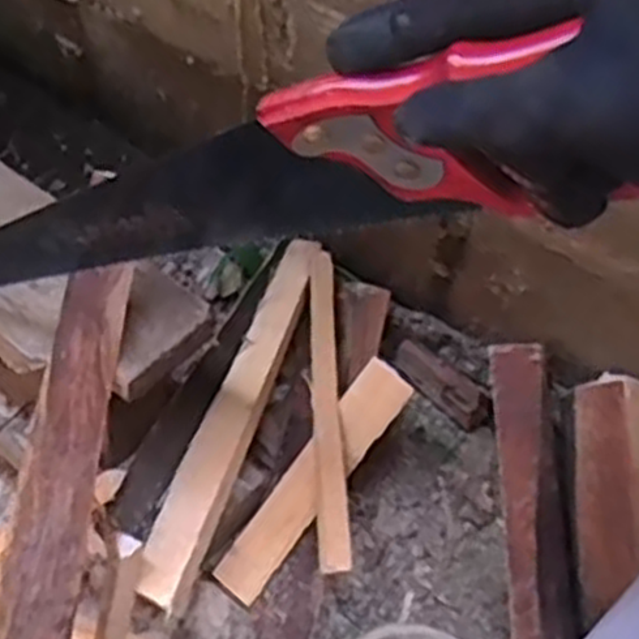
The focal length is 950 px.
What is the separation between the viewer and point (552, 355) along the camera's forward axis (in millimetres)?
750

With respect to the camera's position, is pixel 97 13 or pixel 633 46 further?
pixel 97 13

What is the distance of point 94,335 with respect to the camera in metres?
0.562

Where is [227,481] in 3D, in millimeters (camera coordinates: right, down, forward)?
(-65, 114, 670)

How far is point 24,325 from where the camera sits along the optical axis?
1.907ft

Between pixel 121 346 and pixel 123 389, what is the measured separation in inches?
1.03

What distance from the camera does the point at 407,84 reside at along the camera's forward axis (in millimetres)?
351

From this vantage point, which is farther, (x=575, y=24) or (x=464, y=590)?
(x=464, y=590)

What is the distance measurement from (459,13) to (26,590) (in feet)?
1.284

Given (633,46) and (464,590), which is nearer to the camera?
(633,46)

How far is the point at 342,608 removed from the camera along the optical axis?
72.6cm

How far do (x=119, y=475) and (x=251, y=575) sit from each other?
15.4 cm

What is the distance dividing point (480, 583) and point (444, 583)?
0.089 feet

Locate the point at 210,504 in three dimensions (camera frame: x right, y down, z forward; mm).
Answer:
(-75, 126, 654)

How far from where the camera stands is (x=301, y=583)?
2.325ft

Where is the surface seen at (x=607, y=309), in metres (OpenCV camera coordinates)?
(0.200, -0.007, 0.665)

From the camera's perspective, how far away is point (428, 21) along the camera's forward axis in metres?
0.343

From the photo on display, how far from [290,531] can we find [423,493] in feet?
0.385

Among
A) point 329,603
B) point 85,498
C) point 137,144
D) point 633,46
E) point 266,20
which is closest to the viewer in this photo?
point 633,46

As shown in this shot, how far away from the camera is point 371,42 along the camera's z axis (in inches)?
13.94

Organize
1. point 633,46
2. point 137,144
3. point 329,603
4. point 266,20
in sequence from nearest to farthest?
1. point 633,46
2. point 266,20
3. point 329,603
4. point 137,144

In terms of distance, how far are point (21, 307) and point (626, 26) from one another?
16.27 inches

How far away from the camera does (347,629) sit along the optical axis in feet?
2.371
